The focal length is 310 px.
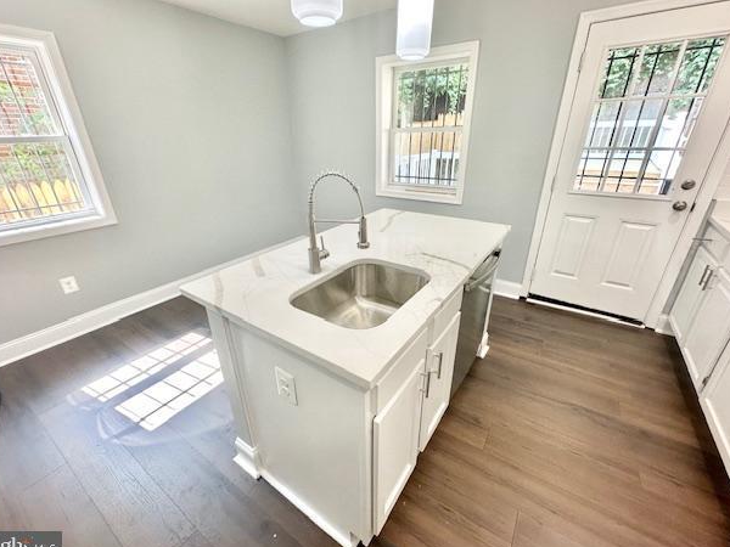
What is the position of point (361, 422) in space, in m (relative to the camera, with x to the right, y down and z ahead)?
(-0.01, 0.41, 0.84)

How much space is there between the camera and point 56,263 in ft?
7.05

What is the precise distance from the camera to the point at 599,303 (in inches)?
99.7

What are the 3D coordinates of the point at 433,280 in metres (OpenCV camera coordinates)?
(0.26, 0.03, 1.20)

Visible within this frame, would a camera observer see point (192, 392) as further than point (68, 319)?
No

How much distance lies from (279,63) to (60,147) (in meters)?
2.20

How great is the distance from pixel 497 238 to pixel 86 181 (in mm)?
2879

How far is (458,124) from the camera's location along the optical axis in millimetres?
2771

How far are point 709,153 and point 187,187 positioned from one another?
152 inches

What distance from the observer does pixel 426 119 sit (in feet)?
9.62

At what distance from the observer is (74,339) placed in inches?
88.8

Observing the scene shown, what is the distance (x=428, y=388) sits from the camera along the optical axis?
1.25 metres

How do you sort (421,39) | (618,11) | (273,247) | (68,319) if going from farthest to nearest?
(273,247), (68,319), (618,11), (421,39)

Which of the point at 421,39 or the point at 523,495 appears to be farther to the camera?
the point at 421,39

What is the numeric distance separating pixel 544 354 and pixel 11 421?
10.5 feet

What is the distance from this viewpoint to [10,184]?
1.95 metres

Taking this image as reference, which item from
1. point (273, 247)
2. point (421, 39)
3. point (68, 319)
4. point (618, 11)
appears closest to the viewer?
point (421, 39)

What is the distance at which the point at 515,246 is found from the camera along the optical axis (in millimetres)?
2718

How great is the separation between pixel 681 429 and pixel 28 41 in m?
4.30

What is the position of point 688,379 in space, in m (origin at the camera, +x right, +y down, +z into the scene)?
(1.97, 0.65, 1.93)

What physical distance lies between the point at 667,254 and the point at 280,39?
3977mm

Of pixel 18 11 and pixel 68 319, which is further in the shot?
pixel 68 319

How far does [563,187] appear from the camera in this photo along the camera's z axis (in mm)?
2395
